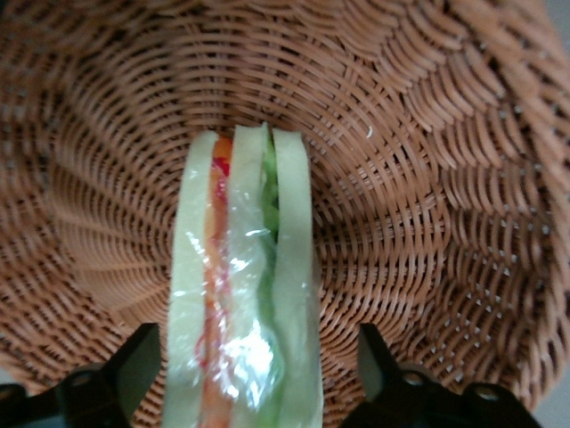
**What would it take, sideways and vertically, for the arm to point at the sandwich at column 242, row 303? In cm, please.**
The offset is 0.3 cm left and 3.2 cm up.

